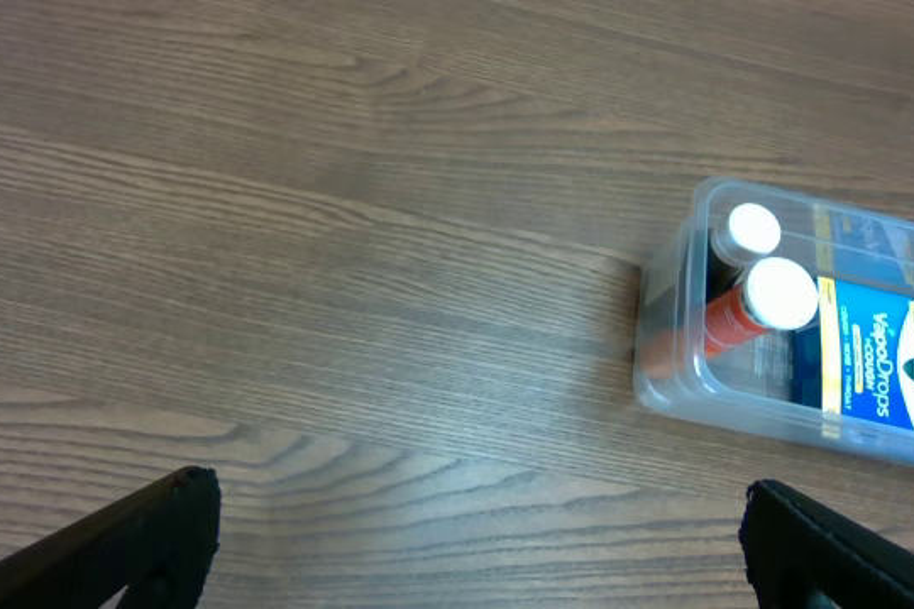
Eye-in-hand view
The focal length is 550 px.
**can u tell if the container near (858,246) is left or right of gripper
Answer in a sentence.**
The side of the gripper that the container near (858,246) is on is the right.

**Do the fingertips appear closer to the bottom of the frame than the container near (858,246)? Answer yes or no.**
Yes.

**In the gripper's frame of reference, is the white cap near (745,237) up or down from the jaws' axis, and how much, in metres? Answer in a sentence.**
The up/down offset of the white cap near (745,237) from the tool axis, in the gripper's own frame, is 0.022 m down.

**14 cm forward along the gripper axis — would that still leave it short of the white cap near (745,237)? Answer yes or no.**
Yes

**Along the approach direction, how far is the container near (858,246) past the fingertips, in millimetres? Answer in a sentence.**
The remaining forward travel before the fingers are even with the container near (858,246) is 258 mm.

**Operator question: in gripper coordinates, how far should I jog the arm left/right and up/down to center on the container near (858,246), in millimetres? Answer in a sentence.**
The in-plane displacement from the gripper axis to the container near (858,246) amounts to 241 mm to the right and 46 mm down.

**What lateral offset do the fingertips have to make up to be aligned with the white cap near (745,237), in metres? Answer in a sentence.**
Measured left/right from the fingertips, the white cap near (745,237) sits 0.139 m to the right.

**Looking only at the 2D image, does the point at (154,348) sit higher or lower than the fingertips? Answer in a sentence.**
The point at (154,348) is higher in the 2D image.

